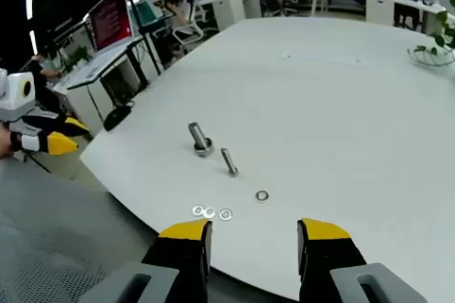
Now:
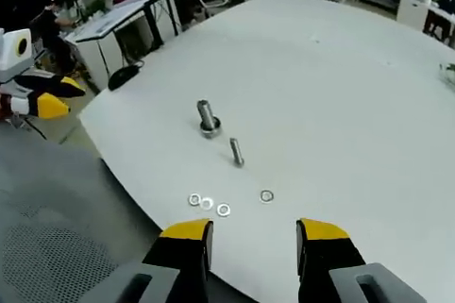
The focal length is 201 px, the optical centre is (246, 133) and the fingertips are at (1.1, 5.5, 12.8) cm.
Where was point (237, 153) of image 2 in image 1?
[229, 162]
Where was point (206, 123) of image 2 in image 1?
[198, 143]
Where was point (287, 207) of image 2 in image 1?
[284, 204]
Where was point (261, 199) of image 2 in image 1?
[257, 199]
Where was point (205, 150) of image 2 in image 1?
[200, 167]
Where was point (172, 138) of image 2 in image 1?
[170, 162]
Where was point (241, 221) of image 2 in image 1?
[242, 222]
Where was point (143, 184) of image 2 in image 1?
[149, 205]
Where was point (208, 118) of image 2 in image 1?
[199, 138]
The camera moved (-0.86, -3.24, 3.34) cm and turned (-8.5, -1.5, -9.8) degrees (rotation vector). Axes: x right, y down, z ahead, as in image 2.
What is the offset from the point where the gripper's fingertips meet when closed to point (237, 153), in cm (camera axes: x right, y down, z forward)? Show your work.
Same point in image 1: (229, 162)
Lens distortion: small
With the camera's turn undone = (229, 162) rotated by (8.5, 1.5, 9.8) degrees = (232, 129)
Disparity in y = 129 - 153 = -24 px
Pixels from centre = 129 - 133 = -4 px
Depth = (focal length * move down - pixels from centre * move ahead) / disparity = (201 * (-3.24) - (-4) * 3.34) / (-24) = (-651.24 - (-13.36)) / (-24) = -637.88 / (-24) = 26.6 cm
Right of the camera = (x - centre x) * depth / focal length = (237 - 246) * 26.6 / 201 = -1.2 cm
Down from the camera = (y - centre y) * depth / focal length = (153 - 133) * 26.6 / 201 = 2.6 cm
From the fingertips = (right, down, depth) - fingertips = (-1.2, 2.6, 26.6) - (1.1, 5.5, 12.8) = (-2.3, -2.9, 13.8) cm
Is that point where the fingertips would close? no
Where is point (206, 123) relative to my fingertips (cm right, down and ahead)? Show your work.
Same point in image 1: (198, 143)
Lens distortion: small
With the camera's turn undone = (198, 143) rotated by (8.5, 1.5, 9.8) degrees = (205, 105)
Disparity in y = 105 - 123 = -18 px
Pixels from centre = 105 - 133 = -28 px
Depth = (focal length * move down - pixels from centre * move ahead) / disparity = (201 * (-3.24) - (-28) * 3.34) / (-18) = (-651.24 - (-93.52)) / (-18) = -557.72 / (-18) = 31.0 cm
Right of the camera: about -6.4 cm
Down from the camera: about -1.7 cm
From the fingertips = (right, down, depth) - fingertips = (-6.4, -1.7, 31.0) - (1.1, 5.5, 12.8) = (-7.5, -7.2, 18.2) cm
Is that point where the fingertips would close? no
